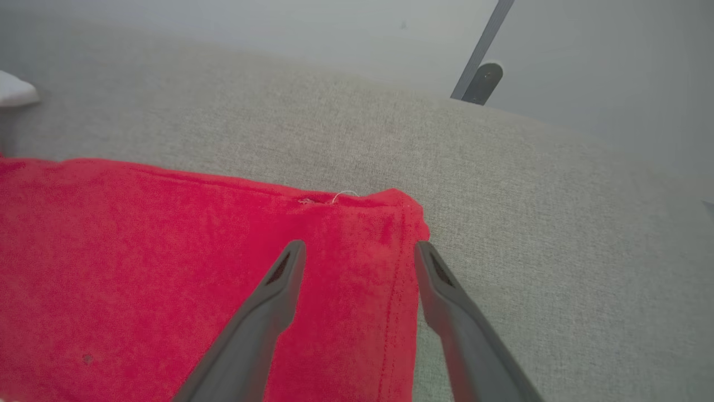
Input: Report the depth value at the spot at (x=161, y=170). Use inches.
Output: Approximately 6.9 in.
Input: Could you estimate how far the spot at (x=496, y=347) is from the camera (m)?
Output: Estimated at 0.065 m.
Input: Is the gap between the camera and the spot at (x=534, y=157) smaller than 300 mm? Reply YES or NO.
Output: YES
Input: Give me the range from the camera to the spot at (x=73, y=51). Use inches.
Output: The spot at (x=73, y=51) sits about 8.8 in away.
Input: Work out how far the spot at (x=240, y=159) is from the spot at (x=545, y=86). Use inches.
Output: roughly 19.6 in
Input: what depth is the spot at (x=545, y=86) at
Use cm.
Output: That's 44.3 cm.
